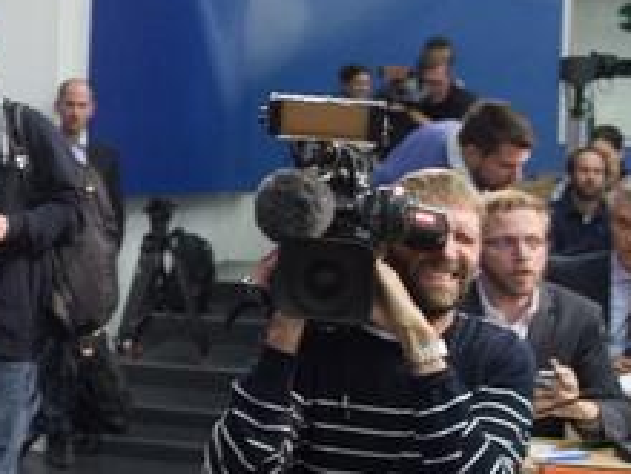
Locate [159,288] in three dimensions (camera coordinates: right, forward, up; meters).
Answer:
(-0.92, 7.54, -0.30)

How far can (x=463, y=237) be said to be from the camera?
2103 mm

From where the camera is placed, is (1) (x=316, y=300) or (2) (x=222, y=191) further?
(2) (x=222, y=191)

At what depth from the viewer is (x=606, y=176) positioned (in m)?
5.81

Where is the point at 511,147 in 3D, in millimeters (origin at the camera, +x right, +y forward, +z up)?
(631, 4219, 288)

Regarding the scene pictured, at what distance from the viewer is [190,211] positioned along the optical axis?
373 inches

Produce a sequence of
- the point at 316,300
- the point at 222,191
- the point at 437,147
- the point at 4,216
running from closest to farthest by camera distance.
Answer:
1. the point at 316,300
2. the point at 4,216
3. the point at 437,147
4. the point at 222,191

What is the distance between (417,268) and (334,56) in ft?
28.6

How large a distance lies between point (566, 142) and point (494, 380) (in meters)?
8.10

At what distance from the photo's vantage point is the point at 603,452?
2927 mm

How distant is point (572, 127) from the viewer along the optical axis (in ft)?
28.2

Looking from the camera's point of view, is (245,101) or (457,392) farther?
(245,101)

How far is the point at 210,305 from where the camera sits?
8.25 m

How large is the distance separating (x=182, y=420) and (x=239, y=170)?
397 centimetres

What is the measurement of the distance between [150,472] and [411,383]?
4.23 m

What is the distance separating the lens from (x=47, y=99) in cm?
619

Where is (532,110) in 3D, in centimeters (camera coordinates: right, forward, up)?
(172, 1041, 101)

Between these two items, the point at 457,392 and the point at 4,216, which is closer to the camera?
the point at 457,392

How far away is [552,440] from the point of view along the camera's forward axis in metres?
3.06

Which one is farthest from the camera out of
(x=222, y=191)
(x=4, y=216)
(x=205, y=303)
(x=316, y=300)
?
(x=222, y=191)

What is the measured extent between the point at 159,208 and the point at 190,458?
5.87ft

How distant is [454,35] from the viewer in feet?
34.4

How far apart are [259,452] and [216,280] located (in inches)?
267
